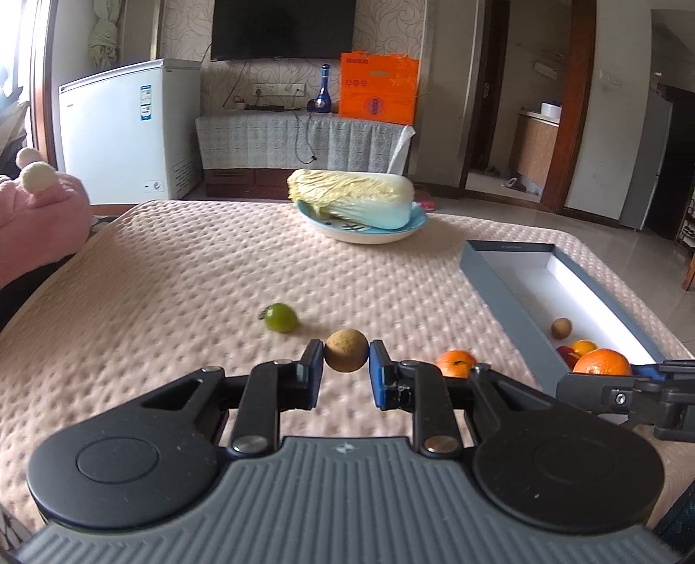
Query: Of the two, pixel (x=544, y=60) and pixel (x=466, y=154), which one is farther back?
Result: Pixel (x=544, y=60).
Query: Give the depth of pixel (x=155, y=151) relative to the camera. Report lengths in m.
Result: About 1.429 metres from the camera.
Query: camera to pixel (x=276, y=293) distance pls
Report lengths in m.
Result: Pixel (x=276, y=293) sits about 0.347 metres away.
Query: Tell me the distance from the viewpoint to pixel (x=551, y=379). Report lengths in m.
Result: I'd estimate 0.234 metres.
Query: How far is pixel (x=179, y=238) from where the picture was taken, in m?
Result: The depth is 0.431 metres.
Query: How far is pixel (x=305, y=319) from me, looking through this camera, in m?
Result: Looks like 0.316 metres.
